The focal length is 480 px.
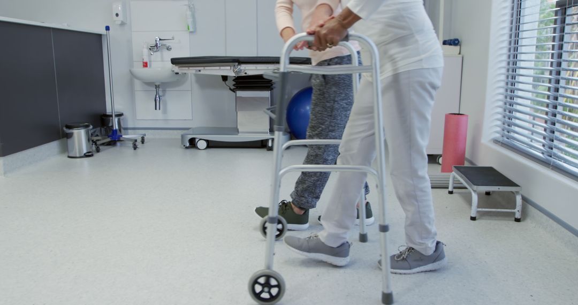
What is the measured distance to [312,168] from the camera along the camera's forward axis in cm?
138

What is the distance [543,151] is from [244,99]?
2554 millimetres

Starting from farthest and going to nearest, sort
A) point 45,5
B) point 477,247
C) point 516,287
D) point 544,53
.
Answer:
point 45,5 → point 544,53 → point 477,247 → point 516,287

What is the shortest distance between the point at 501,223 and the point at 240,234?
1256mm

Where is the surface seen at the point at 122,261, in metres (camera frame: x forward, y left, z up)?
(1.87, 0.64, -0.42)

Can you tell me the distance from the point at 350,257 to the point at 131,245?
0.92m

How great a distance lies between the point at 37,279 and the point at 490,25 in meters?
2.70

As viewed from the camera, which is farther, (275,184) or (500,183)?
(500,183)

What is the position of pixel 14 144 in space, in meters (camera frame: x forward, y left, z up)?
(3.41, 1.95, 0.06)

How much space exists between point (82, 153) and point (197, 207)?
1.84 meters

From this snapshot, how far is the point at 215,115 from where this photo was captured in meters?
4.89

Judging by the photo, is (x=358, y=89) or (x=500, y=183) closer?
(x=358, y=89)

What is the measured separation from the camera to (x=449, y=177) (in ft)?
9.75

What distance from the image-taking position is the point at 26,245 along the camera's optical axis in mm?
2037

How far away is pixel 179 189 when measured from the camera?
294 cm

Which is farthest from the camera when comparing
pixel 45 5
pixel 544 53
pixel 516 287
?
pixel 45 5

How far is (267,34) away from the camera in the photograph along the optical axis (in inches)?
182

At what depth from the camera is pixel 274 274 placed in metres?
1.45

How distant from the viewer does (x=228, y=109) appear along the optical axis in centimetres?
488

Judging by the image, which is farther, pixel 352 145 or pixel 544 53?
pixel 544 53

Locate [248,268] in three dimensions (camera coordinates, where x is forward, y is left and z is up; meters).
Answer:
(1.81, 0.15, -0.44)

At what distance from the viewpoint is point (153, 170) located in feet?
11.3

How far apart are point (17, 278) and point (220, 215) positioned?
3.12 feet
